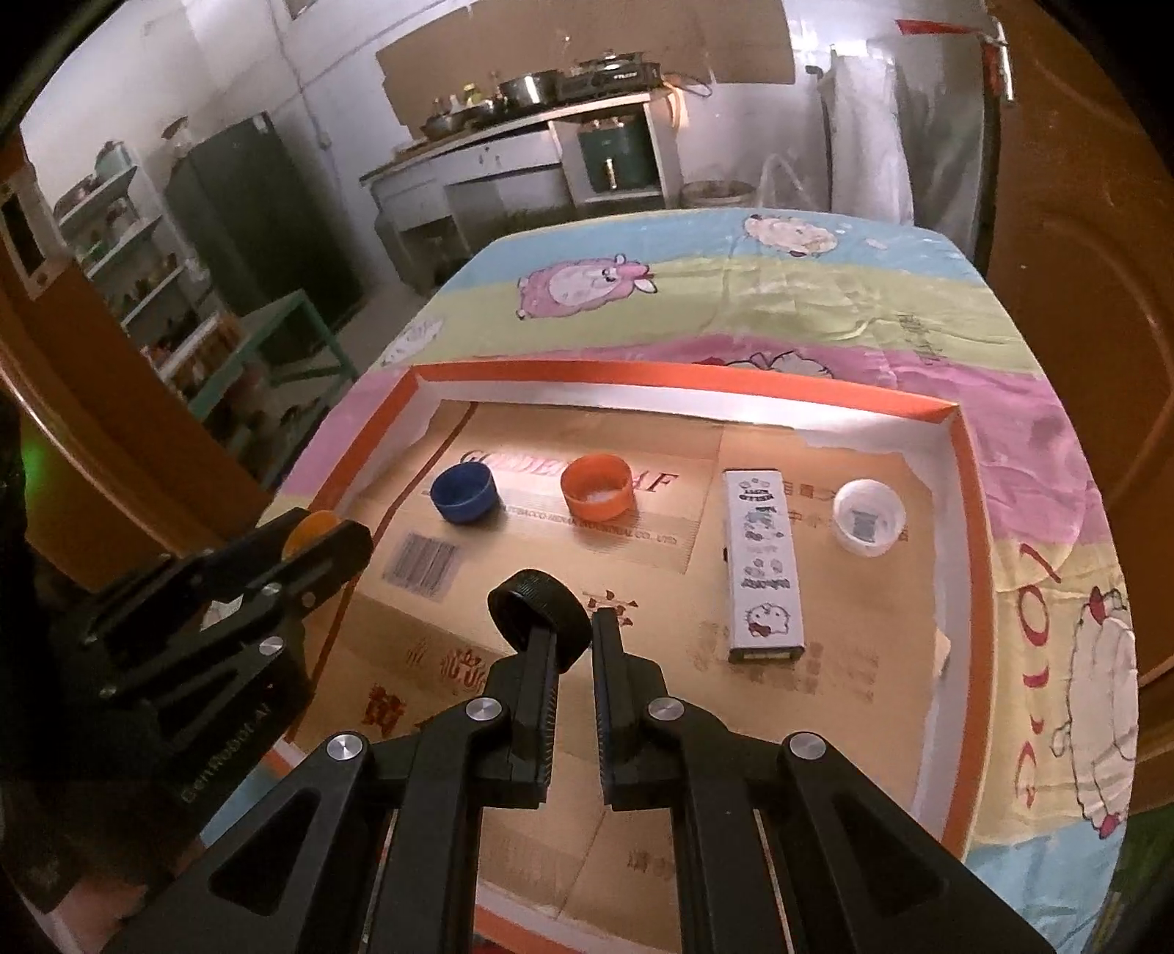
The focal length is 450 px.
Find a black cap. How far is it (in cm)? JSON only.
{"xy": [540, 613], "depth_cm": 11.2}
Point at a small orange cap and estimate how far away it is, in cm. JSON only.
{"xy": [596, 485], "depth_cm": 19.7}
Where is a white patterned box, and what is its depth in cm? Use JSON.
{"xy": [764, 577], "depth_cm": 14.4}
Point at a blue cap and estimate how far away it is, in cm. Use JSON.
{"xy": [464, 494], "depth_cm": 20.7}
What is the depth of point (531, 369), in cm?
23.0
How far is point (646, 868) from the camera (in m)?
0.110
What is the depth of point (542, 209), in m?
1.573
